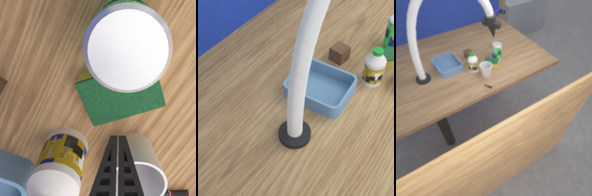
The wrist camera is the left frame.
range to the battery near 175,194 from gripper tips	30.5 cm
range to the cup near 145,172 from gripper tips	23.3 cm
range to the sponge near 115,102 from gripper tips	16.0 cm
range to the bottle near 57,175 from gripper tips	16.6 cm
